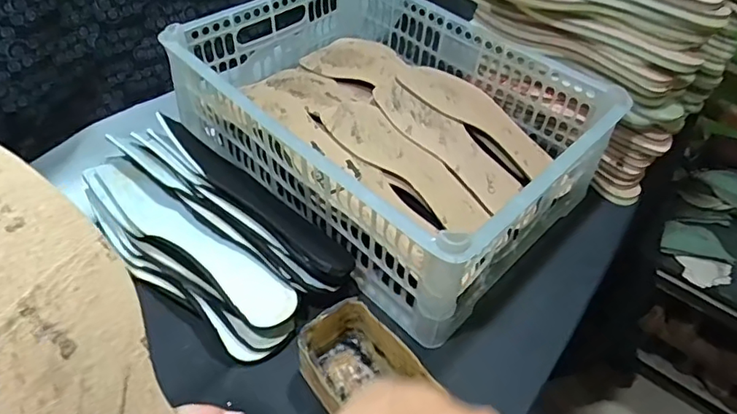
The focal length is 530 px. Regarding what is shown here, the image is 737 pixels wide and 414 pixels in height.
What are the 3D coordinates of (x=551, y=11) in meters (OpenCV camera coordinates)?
(0.207, -0.222, 0.585)

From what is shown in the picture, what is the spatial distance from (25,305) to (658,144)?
24.65 inches

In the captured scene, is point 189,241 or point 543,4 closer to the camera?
point 189,241

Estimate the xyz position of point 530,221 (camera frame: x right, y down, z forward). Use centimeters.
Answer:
(17.7, 1.5, 57.7)

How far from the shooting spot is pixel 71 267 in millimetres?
217

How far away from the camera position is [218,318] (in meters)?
0.50

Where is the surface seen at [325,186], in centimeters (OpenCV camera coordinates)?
(-4.2, -2.0, 50.9)

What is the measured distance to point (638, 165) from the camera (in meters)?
0.62

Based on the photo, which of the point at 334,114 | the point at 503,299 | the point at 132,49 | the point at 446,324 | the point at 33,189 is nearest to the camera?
the point at 33,189

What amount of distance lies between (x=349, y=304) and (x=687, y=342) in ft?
3.07

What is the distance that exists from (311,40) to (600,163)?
0.43 meters

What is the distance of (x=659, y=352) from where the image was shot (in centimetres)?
121.7

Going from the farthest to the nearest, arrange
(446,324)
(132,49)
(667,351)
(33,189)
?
(667,351)
(132,49)
(446,324)
(33,189)

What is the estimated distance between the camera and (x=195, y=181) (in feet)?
1.76

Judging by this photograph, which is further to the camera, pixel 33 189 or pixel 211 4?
pixel 211 4

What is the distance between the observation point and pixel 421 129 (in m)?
0.61

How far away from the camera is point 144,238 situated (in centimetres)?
52.7

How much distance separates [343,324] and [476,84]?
1.208ft

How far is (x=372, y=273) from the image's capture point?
21.13 inches

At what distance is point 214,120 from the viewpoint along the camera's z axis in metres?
0.62

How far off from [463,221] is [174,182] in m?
0.30

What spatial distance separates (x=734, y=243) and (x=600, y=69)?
22.60 inches

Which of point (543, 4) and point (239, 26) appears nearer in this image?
point (543, 4)
